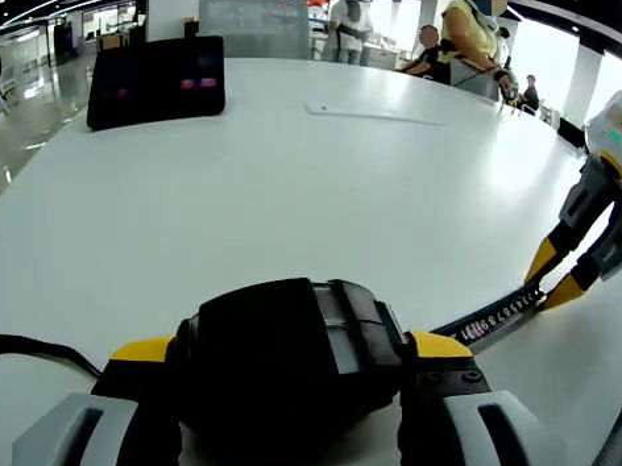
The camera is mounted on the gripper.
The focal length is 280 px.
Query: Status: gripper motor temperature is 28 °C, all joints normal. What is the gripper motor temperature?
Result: 28 °C
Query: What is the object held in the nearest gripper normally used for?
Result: It is normally used for measuring lengths.
Query: Tell me how far into the scene the black tape measure case at pixel <280, 371> sits, measured from the camera. Use a full sentence.
Result: The black tape measure case at pixel <280, 371> is at a depth of 68 millimetres.
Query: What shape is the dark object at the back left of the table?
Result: It is roughly rectangular with rounded corners.
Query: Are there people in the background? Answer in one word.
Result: Yes
